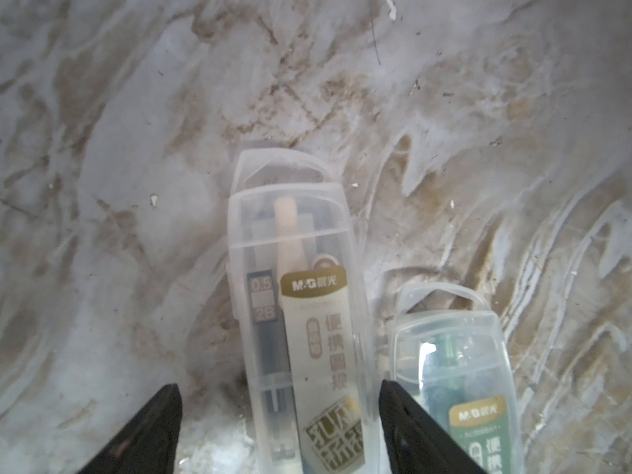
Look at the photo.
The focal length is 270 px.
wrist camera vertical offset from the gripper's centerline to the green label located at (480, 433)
Down: 11 millimetres.
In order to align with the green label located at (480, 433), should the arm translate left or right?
Right.
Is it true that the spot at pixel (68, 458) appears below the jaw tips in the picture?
Yes.
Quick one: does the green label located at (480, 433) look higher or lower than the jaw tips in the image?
Lower.
